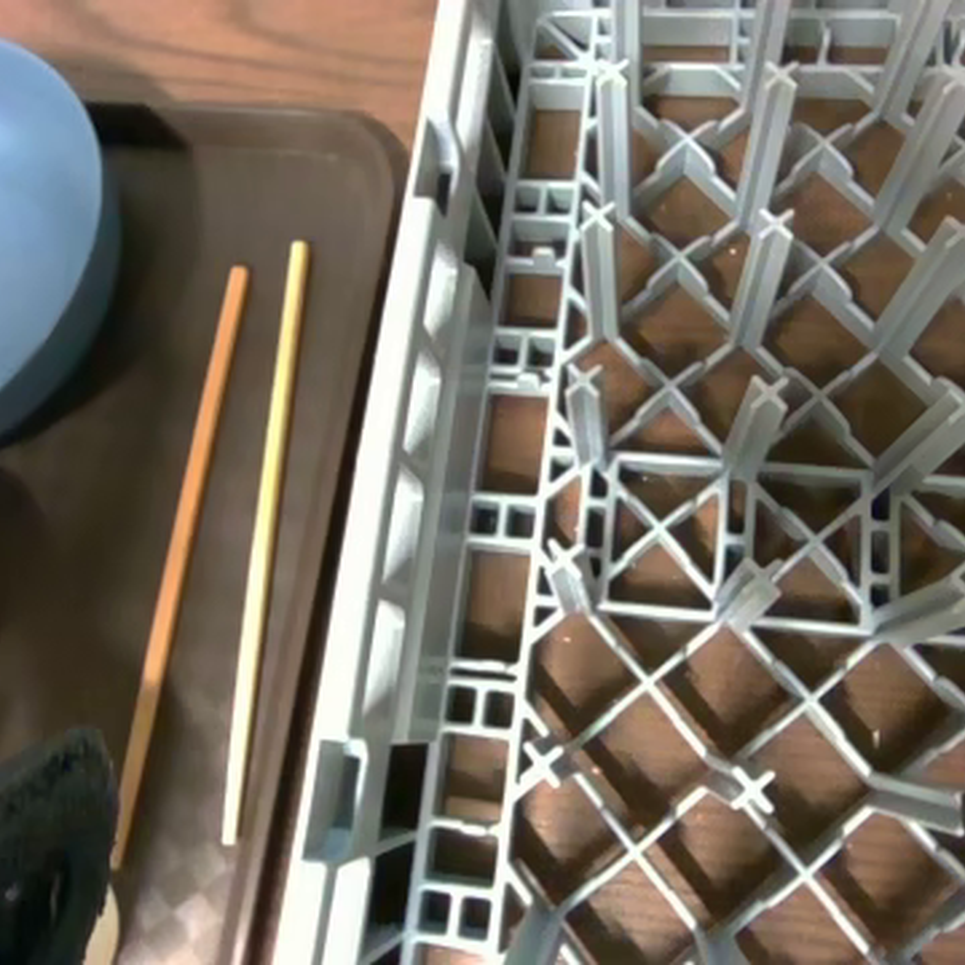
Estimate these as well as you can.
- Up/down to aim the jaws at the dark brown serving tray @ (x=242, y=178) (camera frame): up
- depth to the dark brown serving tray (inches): 15
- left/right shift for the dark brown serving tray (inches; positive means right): -5
